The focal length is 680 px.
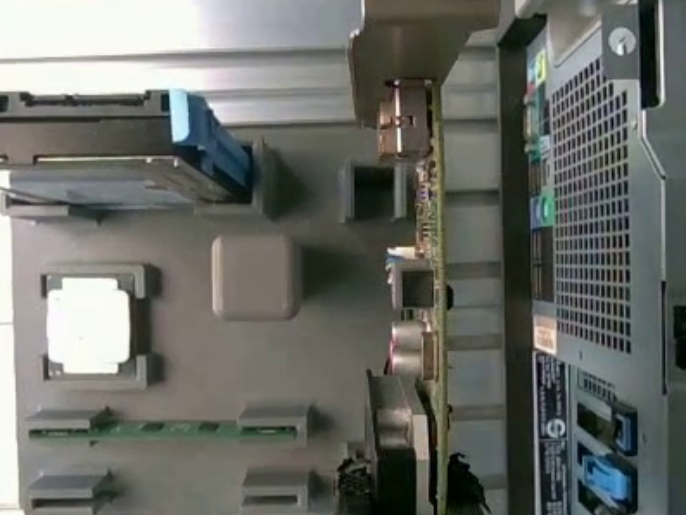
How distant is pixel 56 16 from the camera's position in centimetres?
38.2

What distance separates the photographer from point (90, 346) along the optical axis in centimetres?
35.6

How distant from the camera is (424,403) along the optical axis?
145mm

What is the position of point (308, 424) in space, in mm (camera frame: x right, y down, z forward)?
(-18, 87, 353)

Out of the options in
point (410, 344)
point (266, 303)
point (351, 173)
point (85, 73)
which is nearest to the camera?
point (410, 344)

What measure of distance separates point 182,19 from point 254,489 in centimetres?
25.5

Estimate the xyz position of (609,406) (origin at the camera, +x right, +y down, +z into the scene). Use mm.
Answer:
(102, 57, 253)

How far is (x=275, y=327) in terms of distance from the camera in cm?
37.2

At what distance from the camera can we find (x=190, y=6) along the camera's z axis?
380mm

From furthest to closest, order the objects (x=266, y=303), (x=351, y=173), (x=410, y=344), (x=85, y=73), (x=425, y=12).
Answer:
1. (x=85, y=73)
2. (x=351, y=173)
3. (x=266, y=303)
4. (x=410, y=344)
5. (x=425, y=12)

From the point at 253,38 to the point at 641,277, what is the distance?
25.0cm

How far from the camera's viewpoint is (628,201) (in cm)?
23.7

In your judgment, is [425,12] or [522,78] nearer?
[425,12]

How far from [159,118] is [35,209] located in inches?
5.76

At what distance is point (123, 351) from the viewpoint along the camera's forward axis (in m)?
0.36

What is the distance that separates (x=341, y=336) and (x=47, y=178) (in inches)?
6.84

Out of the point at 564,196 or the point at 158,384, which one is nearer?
the point at 564,196

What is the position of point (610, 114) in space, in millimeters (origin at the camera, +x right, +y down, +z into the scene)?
(98, -52, 248)

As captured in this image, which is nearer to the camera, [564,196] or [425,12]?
[425,12]

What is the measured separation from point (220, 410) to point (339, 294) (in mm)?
91

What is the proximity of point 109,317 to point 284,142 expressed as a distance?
13.0cm

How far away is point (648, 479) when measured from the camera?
217 mm

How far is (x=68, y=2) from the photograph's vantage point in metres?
0.38
